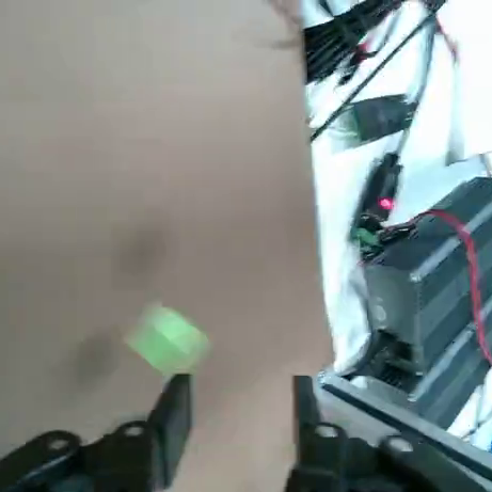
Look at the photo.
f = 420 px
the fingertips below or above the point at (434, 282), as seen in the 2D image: Below.
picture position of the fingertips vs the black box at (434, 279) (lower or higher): Lower.
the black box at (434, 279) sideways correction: 15.2 cm to the right.
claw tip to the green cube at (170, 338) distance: 3.6 cm.
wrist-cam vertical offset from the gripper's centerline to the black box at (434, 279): 1.0 cm up.
